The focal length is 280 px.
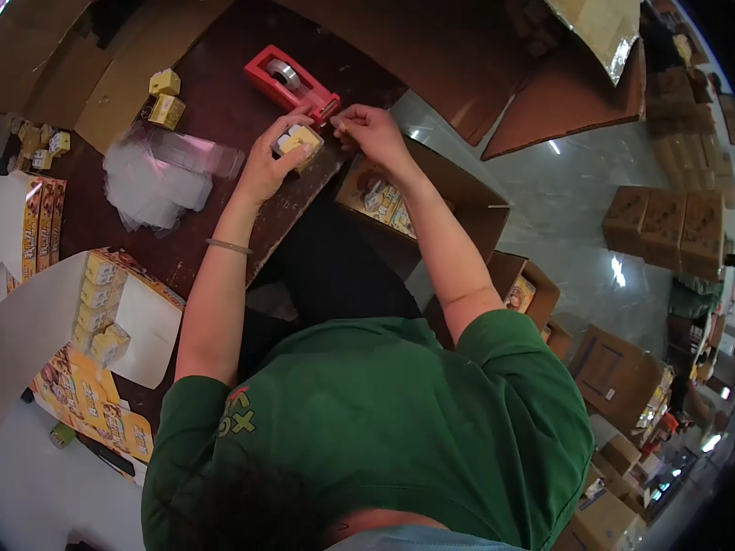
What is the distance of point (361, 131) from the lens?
13.53 inches

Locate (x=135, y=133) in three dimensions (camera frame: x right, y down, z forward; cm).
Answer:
(-38.9, -24.4, 31.2)

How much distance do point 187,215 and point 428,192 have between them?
0.368 meters

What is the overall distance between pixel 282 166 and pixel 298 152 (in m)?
0.026

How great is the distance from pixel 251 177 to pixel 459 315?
0.333 metres

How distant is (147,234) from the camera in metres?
0.367

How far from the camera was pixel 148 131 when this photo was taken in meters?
0.323

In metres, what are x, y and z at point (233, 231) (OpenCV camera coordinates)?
(-0.166, -0.055, 0.321)

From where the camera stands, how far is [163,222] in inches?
13.30

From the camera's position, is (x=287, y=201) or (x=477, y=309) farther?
(x=287, y=201)

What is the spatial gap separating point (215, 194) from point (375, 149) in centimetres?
25.2

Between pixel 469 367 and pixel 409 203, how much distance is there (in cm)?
22.9

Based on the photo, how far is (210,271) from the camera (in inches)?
12.30

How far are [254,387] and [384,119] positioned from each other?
1.178 feet

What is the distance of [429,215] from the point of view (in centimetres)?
35.6

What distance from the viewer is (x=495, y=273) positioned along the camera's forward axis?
0.827 meters

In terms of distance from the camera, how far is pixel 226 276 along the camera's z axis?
1.051 ft

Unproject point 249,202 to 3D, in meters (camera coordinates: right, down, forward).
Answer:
(-0.144, -0.090, 0.317)

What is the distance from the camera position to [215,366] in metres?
0.291
